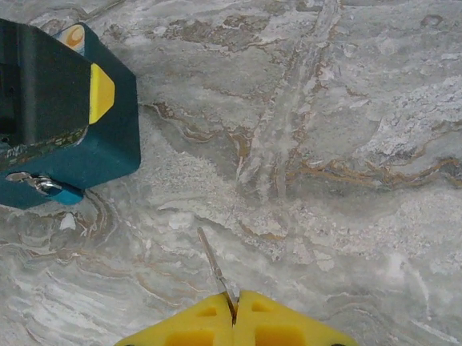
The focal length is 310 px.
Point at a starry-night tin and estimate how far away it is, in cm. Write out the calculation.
Pixel: (110, 153)
Endpoints: (56, 33), (56, 200)
Apparent span = 200 - 33 = 167 px
Actual span ≈ 15.8 cm
Depth = focal length * actual span / apparent span = 310 * 15.8 / 167 = 29.3 cm
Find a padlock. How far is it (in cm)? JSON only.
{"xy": [51, 190], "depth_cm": 29.9}
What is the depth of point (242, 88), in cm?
29.3
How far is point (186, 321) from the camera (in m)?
0.074
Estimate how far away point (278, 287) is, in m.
0.232
